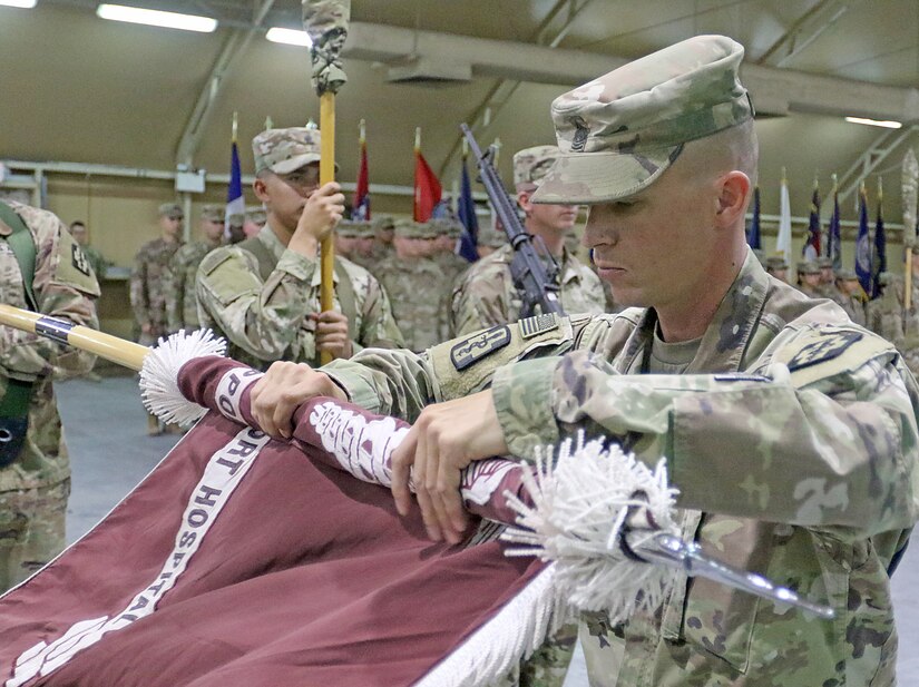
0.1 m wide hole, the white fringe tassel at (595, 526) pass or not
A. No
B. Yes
A. No

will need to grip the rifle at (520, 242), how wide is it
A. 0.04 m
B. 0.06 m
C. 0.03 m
B. 0.06 m

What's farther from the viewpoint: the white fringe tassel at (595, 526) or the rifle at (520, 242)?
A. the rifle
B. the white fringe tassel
A. the rifle

